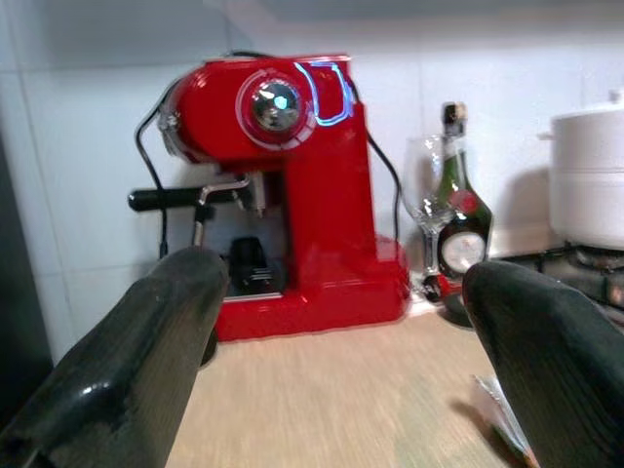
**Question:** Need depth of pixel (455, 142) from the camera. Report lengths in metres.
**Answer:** Roughly 0.530 m

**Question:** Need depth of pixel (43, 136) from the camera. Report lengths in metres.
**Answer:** Roughly 0.517 m

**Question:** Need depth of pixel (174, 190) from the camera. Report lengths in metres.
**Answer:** Roughly 0.471 m

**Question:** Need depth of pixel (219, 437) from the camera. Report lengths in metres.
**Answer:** Roughly 0.270 m

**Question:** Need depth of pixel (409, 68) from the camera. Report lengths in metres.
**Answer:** Roughly 0.598 m

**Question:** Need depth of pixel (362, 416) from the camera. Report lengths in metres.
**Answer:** Roughly 0.279 m

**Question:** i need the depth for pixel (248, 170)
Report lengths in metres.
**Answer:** Roughly 0.420 m

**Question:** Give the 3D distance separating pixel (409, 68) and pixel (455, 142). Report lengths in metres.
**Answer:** Roughly 0.152 m

